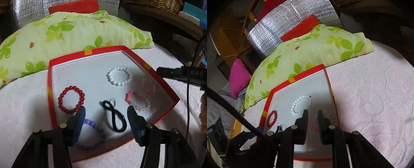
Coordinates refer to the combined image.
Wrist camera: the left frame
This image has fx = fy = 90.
The green-leafed pillow located at [69, 37] or the red-rimmed tray located at [49, 77]: which one is farther away from the camera?
the green-leafed pillow

Please report the distance between the lens and point [116, 158].
0.117 metres

From this vantage point, how far off is point [135, 29]?
0.351 metres

Say the depth of point [61, 78].
0.224 metres

What distance is there between the red-rimmed tray located at [49, 77] and the green-leafed pillow located at [69, 37]?
0.139 metres

How distant is point [83, 33] from point [135, 29]?
0.241 metres

I want to know how far point [46, 20] is from the camera.
0.281 metres

Say how much deeper point [83, 33] sits than point [91, 151].
0.142 metres

